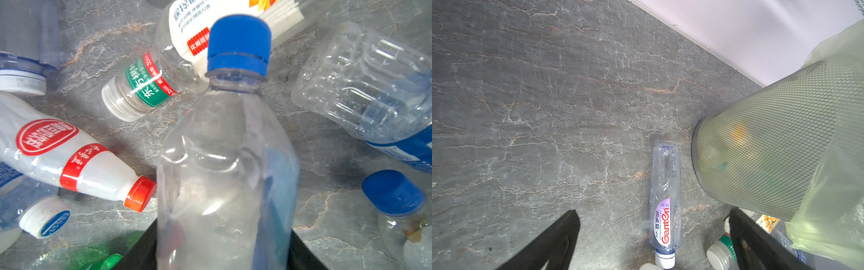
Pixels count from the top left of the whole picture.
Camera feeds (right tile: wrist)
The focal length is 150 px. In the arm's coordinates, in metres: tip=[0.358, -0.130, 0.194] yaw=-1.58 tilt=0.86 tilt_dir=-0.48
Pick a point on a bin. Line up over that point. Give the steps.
Bin: at (770, 152)
Where the gripper would land: (597, 195)
Offset right in the picture ≈ 0.200 m
Offset up in the picture ≈ 0.056 m
Picture right, in the arm's axes = (cos(yaw), sin(yaw)) = (cos(-1.58), sin(-1.58)) = (-0.009, -1.000)
Picture up, in the arm's axes = (-sin(yaw), cos(yaw)) = (1.000, -0.009)
Move = offset right · picture right + offset up · picture up = 0.200 · (-0.009, -1.000) + 0.056 · (1.000, -0.009) = (0.054, -0.201) m
Goal = tip + move = (0.358, -0.130) + (0.054, -0.201) = (0.412, -0.331) m
Length of the move = √(0.054² + (-0.201)²) = 0.208 m
Lined up to begin with (within 0.02 m)? 0.208 ≥ 0.02, so no
